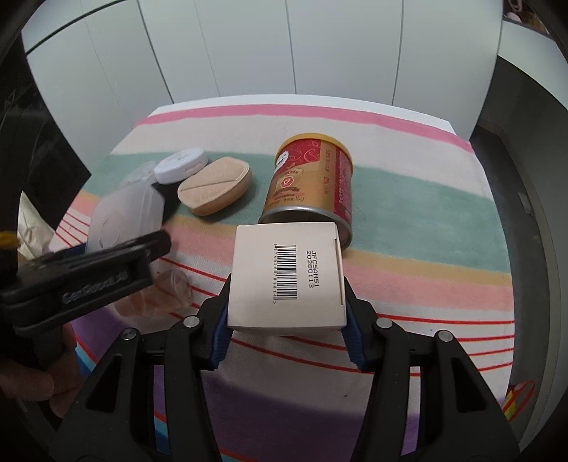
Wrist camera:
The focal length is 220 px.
In this photo, which way should my eyes move to go from the white round lid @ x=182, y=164 to the barcode, left or right? right
If a slot were just wide enough for the beige compact to pass through, could the barcode pass through it too? yes
Horizontally speaking, is the white round lid between the barcode and the left edge of the image? yes
Holding which one near the lens would let the robot see less of the scene, the beige compact or the barcode? the beige compact
Which of the barcode or the white round lid would a wiper moving downward from the image's top border reach sooner? the white round lid
